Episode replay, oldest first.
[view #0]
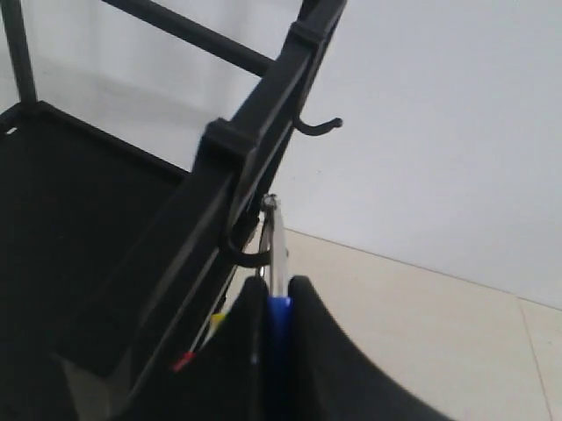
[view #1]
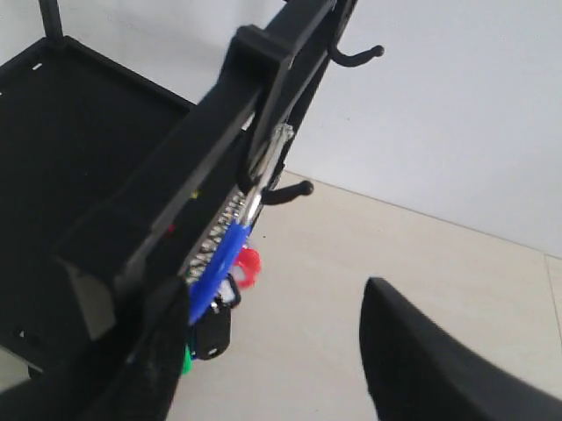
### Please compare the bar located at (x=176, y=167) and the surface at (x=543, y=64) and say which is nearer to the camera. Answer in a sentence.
That would be the bar located at (x=176, y=167).

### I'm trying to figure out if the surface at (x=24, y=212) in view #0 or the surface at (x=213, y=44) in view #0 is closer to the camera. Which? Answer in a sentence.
The surface at (x=213, y=44) in view #0 is in front.

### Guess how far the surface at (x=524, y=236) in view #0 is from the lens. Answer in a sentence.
That's 54.9 centimeters.

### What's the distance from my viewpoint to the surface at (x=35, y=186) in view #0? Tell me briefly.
34.1 centimeters, roughly.

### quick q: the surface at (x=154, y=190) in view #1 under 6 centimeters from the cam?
Nope

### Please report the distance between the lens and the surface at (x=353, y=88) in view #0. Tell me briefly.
Somewhere near 42.3 centimeters.

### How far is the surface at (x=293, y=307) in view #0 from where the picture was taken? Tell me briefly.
9.8 centimeters from the camera.

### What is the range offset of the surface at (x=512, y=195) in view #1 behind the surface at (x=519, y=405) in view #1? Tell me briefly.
by 48.5 centimeters

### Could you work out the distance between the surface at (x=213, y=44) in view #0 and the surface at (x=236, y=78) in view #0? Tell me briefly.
roughly 16.5 centimeters

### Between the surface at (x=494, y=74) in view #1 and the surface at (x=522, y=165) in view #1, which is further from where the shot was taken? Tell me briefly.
The surface at (x=522, y=165) in view #1, by depth.

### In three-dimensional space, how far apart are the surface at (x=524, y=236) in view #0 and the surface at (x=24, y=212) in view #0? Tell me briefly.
approx 54.7 centimeters

